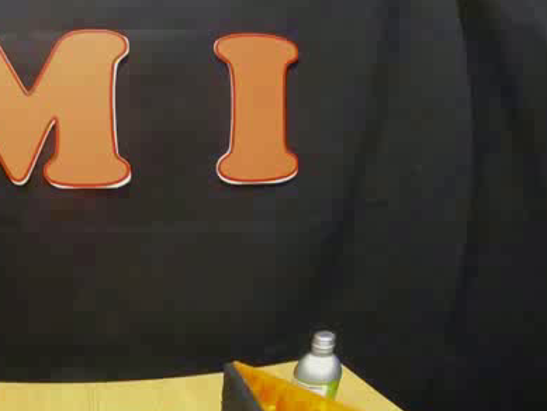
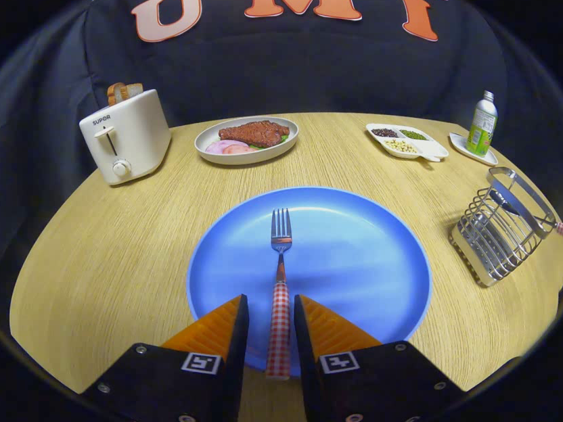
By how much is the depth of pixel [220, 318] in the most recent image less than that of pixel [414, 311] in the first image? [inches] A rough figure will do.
31 in
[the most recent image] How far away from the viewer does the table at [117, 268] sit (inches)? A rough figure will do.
8 in
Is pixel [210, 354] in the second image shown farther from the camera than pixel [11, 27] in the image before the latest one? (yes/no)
no
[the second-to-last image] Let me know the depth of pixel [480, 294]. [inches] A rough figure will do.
34 in
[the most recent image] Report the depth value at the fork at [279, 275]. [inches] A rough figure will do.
7 in
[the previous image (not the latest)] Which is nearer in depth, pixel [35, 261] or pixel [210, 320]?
pixel [35, 261]
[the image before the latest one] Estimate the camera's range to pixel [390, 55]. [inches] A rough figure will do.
33 in
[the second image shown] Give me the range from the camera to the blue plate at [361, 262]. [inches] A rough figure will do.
7 in
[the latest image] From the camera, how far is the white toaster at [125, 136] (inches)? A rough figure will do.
11 in
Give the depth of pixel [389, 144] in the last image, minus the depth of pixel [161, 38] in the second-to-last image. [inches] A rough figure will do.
-14 in
